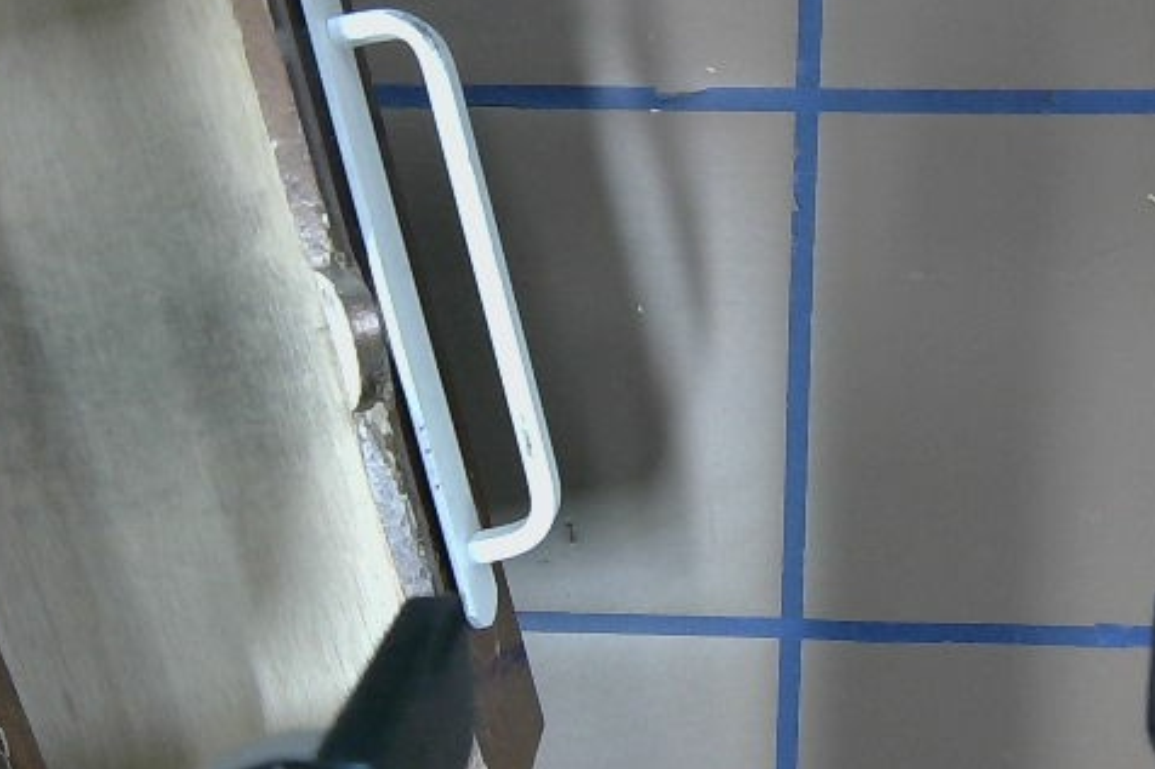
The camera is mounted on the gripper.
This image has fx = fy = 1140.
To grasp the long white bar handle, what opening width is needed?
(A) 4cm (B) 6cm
A
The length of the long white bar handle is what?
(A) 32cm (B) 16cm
B
